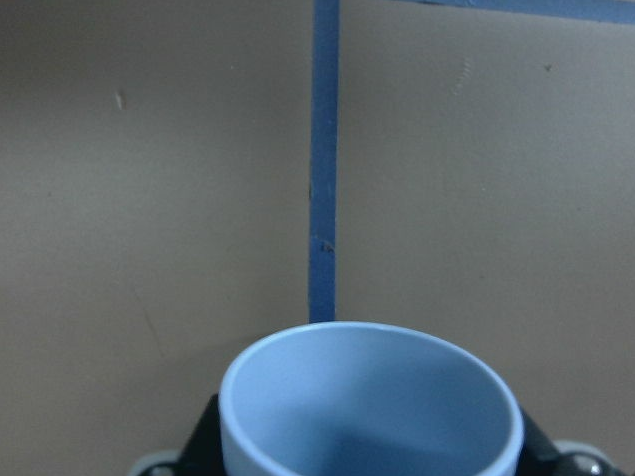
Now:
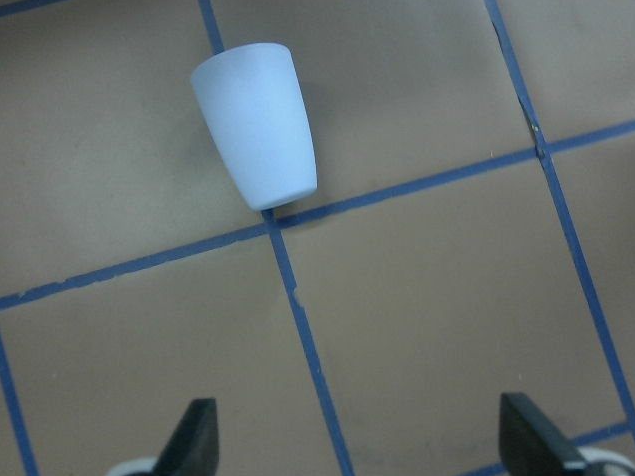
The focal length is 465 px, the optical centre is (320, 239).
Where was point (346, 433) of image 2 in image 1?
out of view
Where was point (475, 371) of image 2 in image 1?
out of view
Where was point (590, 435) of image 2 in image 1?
out of view
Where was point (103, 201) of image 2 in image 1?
out of view
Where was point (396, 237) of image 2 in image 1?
out of view
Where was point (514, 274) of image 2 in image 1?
out of view
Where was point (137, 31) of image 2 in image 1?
[161, 95]
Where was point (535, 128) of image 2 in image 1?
out of view
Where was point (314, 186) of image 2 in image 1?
out of view
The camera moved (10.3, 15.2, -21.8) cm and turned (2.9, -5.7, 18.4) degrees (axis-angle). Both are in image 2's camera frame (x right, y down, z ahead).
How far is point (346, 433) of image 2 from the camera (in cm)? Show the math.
Same point in image 1: out of view, so can't triangulate
Depth by eye: about 37.6 cm
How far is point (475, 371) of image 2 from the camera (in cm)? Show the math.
Same point in image 1: out of view, so can't triangulate
Depth by eye: about 38.3 cm
